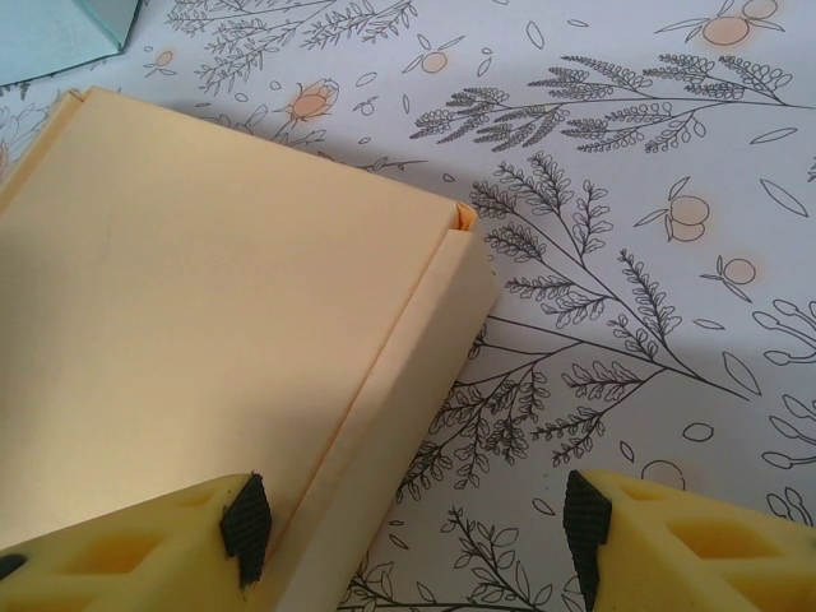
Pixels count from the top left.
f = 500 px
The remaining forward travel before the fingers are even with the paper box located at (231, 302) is 4 centimetres.
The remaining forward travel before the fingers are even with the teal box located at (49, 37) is 19 centimetres.
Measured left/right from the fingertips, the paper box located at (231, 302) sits 4 centimetres left.
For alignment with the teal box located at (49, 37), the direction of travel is left.
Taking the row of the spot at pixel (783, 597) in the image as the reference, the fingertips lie above it.
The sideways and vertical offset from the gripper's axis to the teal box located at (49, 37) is 17 centimetres left and 9 centimetres up.
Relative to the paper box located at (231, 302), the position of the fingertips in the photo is lower.
